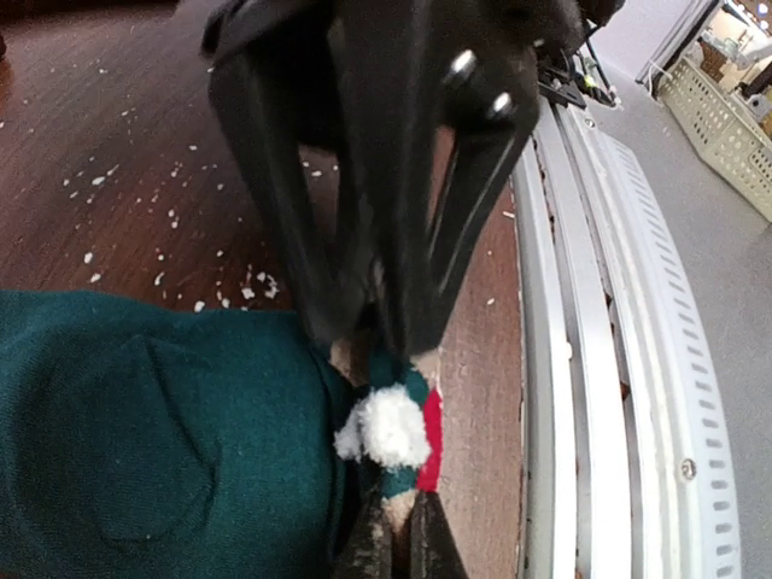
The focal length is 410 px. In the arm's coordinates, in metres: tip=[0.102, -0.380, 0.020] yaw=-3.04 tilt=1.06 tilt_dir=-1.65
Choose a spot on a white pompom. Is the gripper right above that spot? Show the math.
White pompom: at (390, 425)
Where the gripper would land: (401, 508)
Error right in the image ~ -0.008 m
Error up in the image ~ 0.017 m
Image right, in the arm's axes = (cos(yaw), sin(yaw)) = (cos(-3.04), sin(-3.04)) = (-0.995, -0.101)
Image up, in the arm's axes = (-sin(yaw), cos(yaw)) = (0.101, -0.995)
Move = error right * image right + error up * image up = -0.008 * (-0.995, -0.101) + 0.017 * (0.101, -0.995) = (0.010, -0.016) m
Goal = tip + move = (0.102, -0.380) + (0.010, -0.016) = (0.112, -0.396) m
Length of the move = sqrt(0.010**2 + (-0.016)**2) = 0.019 m
Lined up (within 0.02 m)? 0.019 < 0.02, so yes
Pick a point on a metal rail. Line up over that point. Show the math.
Metal rail: at (603, 302)
Where the gripper would land: (401, 508)
Error right in the image ~ 0.108 m
Error up in the image ~ 0.095 m
Image right, in the arm's axes = (cos(yaw), sin(yaw)) = (cos(-3.04), sin(-3.04)) = (-0.995, -0.101)
Image up, in the arm's axes = (-sin(yaw), cos(yaw)) = (0.101, -0.995)
Move = error right * image right + error up * image up = 0.108 * (-0.995, -0.101) + 0.095 * (0.101, -0.995) = (-0.098, -0.105) m
Goal = tip + move = (0.102, -0.380) + (-0.098, -0.105) = (0.004, -0.485) m
Length of the move = sqrt((-0.098)**2 + (-0.105)**2) = 0.144 m
Already lined up (within 0.02 m)? 0.144 >= 0.02, so no
